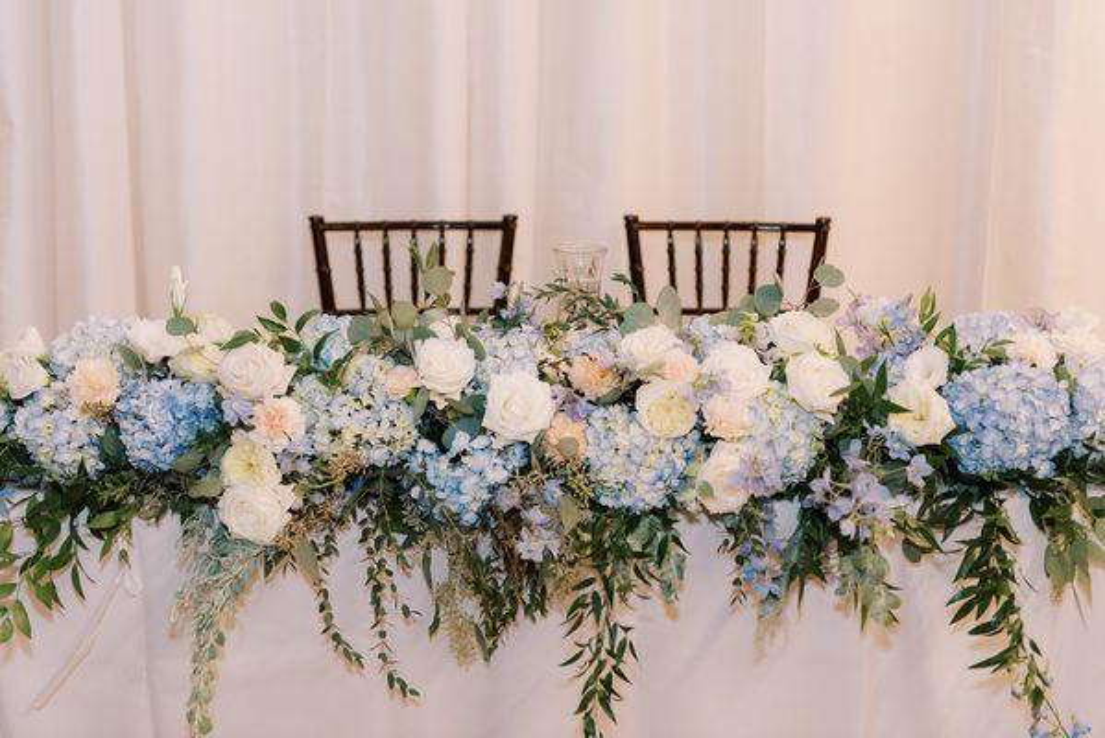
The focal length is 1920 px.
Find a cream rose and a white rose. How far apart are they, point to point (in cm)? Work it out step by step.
Cream rose: pixel (257, 511), depth ~ 220.9 cm
White rose: pixel (255, 371), depth ~ 226.7 cm
Gap in the image plane ~ 16.2 cm
Depth gap = 226.7 - 220.9 = 5.8 cm
Distance = sqrt(gap in the image plane**2 + depth gap**2) = sqrt(16.2**2 + 5.8**2) = 17.2 cm
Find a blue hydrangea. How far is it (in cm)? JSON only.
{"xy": [1009, 419], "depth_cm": 226.9}
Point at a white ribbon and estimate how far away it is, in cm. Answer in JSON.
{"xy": [89, 635], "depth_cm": 240.6}
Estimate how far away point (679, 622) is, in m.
2.452
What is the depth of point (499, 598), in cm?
232.6
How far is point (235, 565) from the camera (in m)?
2.257
